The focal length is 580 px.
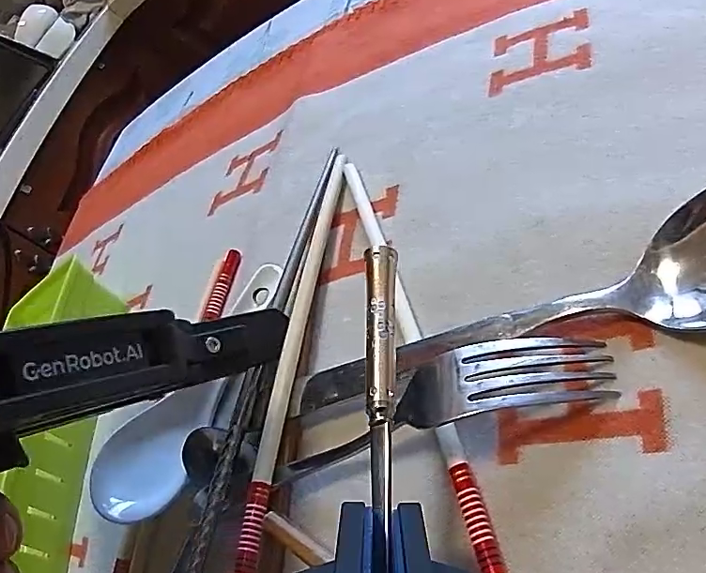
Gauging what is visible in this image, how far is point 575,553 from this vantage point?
11.7 centimetres

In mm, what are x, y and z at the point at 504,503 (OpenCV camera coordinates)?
(39, 55, 136)

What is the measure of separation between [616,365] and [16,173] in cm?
69.3

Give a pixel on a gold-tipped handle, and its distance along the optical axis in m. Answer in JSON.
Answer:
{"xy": [380, 339], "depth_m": 0.136}

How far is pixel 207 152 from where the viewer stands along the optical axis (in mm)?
380

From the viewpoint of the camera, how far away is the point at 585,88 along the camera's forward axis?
7.69 inches

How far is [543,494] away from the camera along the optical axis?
13.1cm

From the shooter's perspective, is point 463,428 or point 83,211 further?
point 83,211

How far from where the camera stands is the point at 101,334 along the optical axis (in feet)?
0.399

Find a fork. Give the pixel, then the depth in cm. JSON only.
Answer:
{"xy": [519, 377], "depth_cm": 14.1}

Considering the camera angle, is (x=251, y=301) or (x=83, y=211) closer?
(x=251, y=301)

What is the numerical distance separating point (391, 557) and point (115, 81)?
85.7 centimetres

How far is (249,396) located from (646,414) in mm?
134

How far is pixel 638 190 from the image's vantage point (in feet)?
0.522

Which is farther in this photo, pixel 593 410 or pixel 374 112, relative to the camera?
pixel 374 112

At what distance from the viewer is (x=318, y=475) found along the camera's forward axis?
0.178 m

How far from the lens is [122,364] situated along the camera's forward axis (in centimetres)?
12.6

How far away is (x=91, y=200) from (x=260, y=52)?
8.91 inches

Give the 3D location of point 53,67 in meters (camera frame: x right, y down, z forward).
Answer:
(-0.467, -0.363, 0.779)
